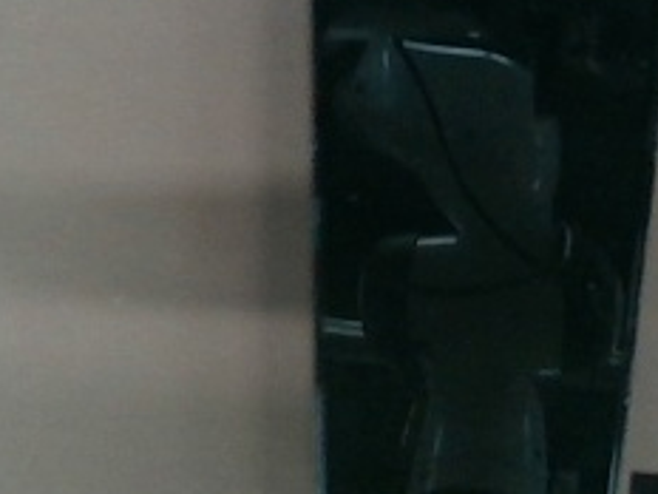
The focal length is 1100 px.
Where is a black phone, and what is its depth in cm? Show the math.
Location: (489, 9)
Edge pixels: (316, 199), (648, 215)
Size in pixels = √((648 - 316)² + (215 - 199)²) = 332 px
True size ≈ 6.8 cm
Distance = focal length × true size / size in pixels = 1100 × 6.8 / 332 = 22.5 cm
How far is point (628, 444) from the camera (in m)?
0.262
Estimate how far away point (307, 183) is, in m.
0.239
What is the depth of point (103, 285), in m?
0.250
